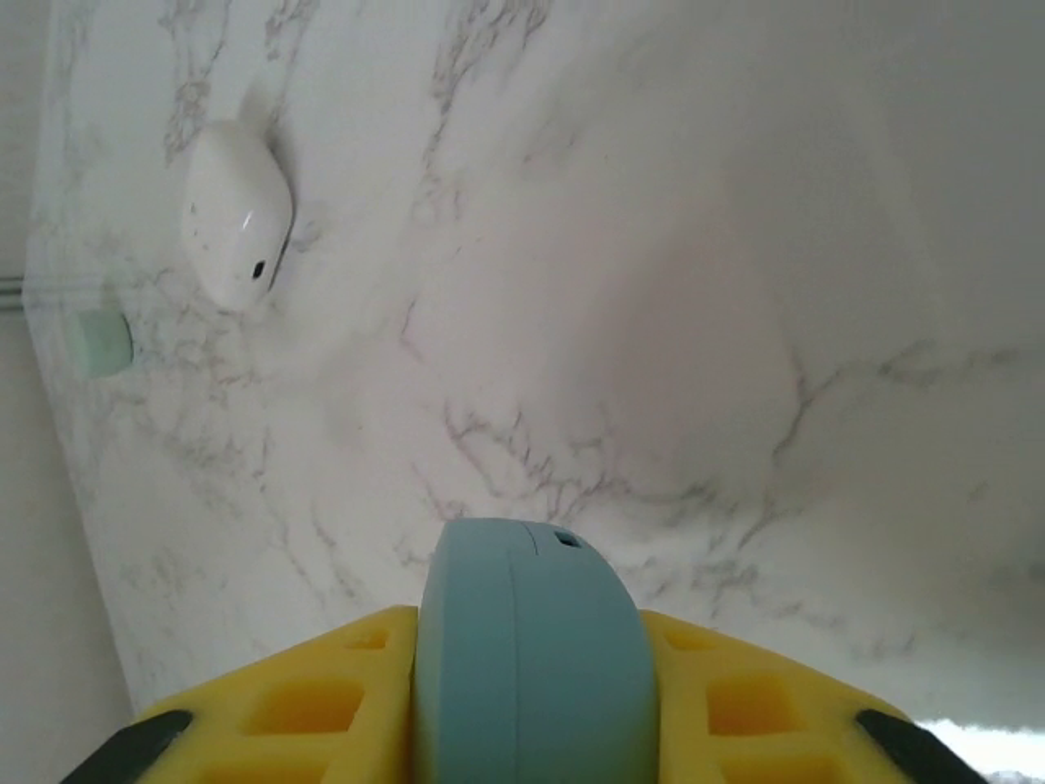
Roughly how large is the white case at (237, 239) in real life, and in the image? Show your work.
True size ≈ 6.2 cm
Opposite edges: (237, 120), (237, 311)
Apparent size = 311 − 120 = 191 px
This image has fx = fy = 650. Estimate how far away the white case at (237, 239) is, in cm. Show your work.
Distance from the camera = focal length × true size ÷ apparent size = 650 × 6.2 ÷ 191 = 21.1 cm
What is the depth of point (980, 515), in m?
0.085
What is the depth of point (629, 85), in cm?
11.1
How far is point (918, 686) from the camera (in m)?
0.094
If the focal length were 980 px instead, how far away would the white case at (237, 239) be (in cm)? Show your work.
Distance from the camera = focal length × true size ÷ apparent size = 980 × 6.2 ÷ 191 = 31.8 cm
